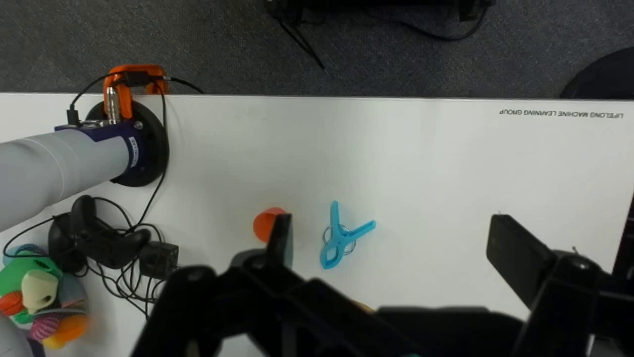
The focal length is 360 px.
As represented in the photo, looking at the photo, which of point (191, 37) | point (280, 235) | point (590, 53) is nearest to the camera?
point (280, 235)

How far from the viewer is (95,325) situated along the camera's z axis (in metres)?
0.811

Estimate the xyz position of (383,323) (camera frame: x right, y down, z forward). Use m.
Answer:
(0.014, 0.032, 0.081)

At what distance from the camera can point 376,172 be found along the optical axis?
23.18 inches

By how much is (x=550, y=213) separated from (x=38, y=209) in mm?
711

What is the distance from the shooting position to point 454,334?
0.088m

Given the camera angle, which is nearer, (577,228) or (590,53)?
(577,228)

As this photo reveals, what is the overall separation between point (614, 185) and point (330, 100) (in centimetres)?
43.2

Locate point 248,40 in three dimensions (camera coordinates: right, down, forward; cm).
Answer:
(-24.8, -48.9, 128.5)

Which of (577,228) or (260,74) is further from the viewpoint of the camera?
(260,74)

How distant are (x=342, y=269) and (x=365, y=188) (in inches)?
6.40

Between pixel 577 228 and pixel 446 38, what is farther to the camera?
pixel 446 38

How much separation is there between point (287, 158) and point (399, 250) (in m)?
0.248

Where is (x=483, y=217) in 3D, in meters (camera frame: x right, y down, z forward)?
(0.262, 0.061, 0.578)

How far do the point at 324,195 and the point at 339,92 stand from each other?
0.751 meters

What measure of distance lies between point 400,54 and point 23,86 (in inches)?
59.41

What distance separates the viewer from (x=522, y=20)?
112.1cm

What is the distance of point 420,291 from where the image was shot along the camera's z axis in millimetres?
640

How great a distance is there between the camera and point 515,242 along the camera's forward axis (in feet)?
0.448

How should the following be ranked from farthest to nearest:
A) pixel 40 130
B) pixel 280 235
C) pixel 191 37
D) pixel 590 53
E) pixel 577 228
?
1. pixel 191 37
2. pixel 590 53
3. pixel 40 130
4. pixel 577 228
5. pixel 280 235

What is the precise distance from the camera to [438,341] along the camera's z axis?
85 millimetres

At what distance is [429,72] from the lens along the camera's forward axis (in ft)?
3.993

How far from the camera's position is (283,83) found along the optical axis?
131.0cm
